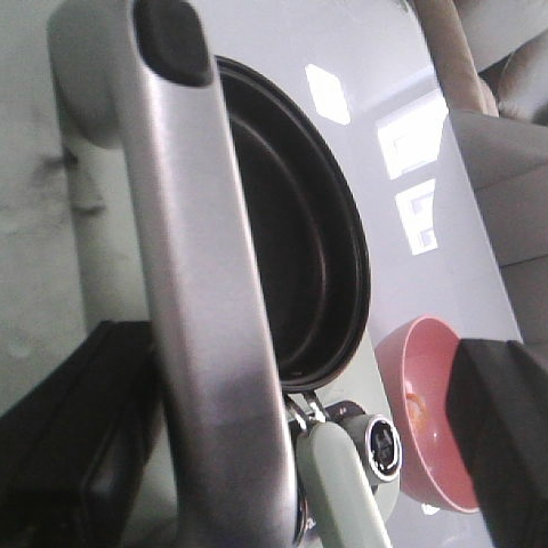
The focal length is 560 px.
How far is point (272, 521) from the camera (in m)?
0.090
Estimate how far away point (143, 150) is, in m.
0.095
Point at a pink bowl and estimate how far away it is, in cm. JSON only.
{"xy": [414, 356], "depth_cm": 42.1}
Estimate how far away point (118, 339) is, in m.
0.100
